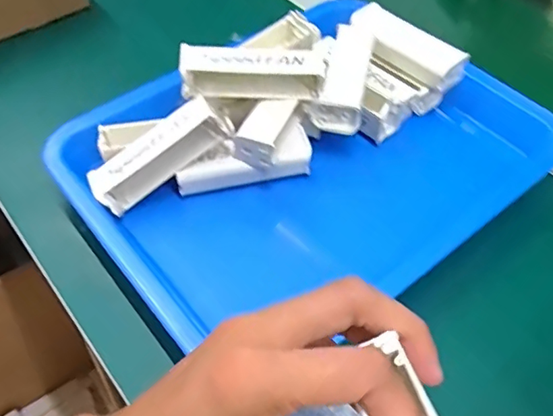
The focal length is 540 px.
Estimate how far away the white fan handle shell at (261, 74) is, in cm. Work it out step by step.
Opposite edges: (178, 68), (324, 76)
Actual span ~ 10.5 cm
Span in the image = sqrt((324 - 178)**2 + (76 - 68)**2) = 146 px
Depth = focal length * actual span / span in the image = 540 * 10.5 / 146 = 38.8 cm
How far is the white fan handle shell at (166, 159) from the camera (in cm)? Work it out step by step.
Opposite edges: (97, 201), (216, 114)
Actual span ~ 10.5 cm
Span in the image = sqrt((216 - 97)**2 + (201 - 114)**2) = 147 px
Depth = focal length * actual span / span in the image = 540 * 10.5 / 147 = 38.6 cm
